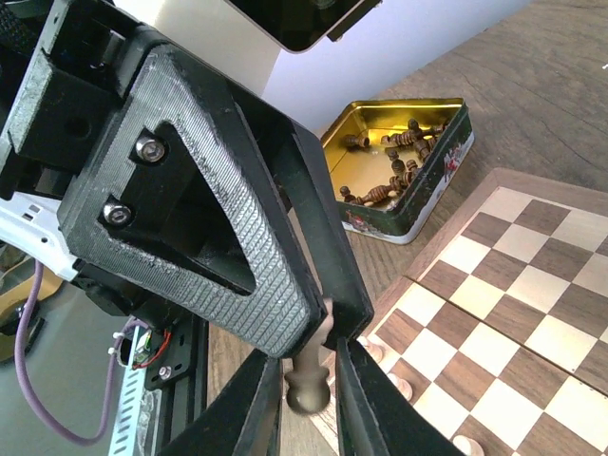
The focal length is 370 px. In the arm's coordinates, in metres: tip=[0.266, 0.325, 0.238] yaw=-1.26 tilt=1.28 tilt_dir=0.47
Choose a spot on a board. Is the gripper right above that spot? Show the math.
Board: pixel (492, 328)
Where the gripper would land: (308, 361)
Error right in the image ≈ 0.053 m
Error up in the image ≈ 0.099 m
Image right, in the arm's axes = (cos(yaw), sin(yaw)) = (cos(-1.26), sin(-1.26)) = (0.306, -0.952)
Image up, in the arm's axes = (-sin(yaw), cos(yaw)) = (0.952, 0.306)
Move = error right × image right + error up × image up = 0.053 × (0.306, -0.952) + 0.099 × (0.952, 0.306) = (0.110, -0.020) m
New position = tip + move = (0.266, 0.325) + (0.110, -0.020) = (0.376, 0.305) m
Distance to move = √(0.110² + (-0.020)²) = 0.112 m
Lined up (within 0.02 m)? 0.112 ≥ 0.02, so no
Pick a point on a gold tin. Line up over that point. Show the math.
Gold tin: pixel (359, 166)
Where the gripper would land: (308, 361)
Error right in the image ≈ -0.028 m, after correcting for the viewing angle (in raw pixels, the point is right of the landing spot)
Error up in the image ≈ 0.373 m
Image right, in the arm's axes = (cos(yaw), sin(yaw)) = (cos(-1.26), sin(-1.26)) = (0.306, -0.952)
Image up, in the arm's axes = (-sin(yaw), cos(yaw)) = (0.952, 0.306)
Move = error right × image right + error up × image up = -0.028 × (0.306, -0.952) + 0.373 × (0.952, 0.306) = (0.347, 0.141) m
New position = tip + move = (0.266, 0.325) + (0.347, 0.141) = (0.613, 0.466) m
Distance to move = √(0.347² + 0.141²) = 0.375 m
Lined up already (within 0.02 m)? 0.375 ≥ 0.02, so no
